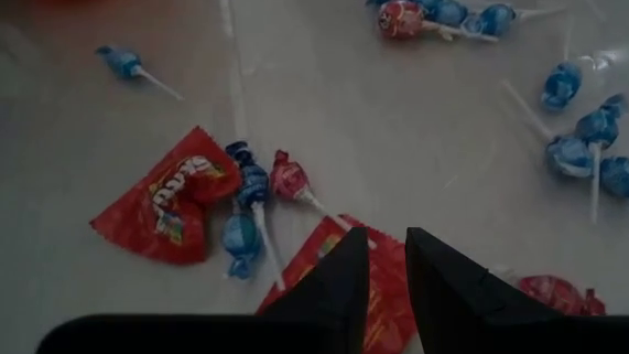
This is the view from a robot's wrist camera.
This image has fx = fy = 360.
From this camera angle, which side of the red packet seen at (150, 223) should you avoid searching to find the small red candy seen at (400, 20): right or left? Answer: left
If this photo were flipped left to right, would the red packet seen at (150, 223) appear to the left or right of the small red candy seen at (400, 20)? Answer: right
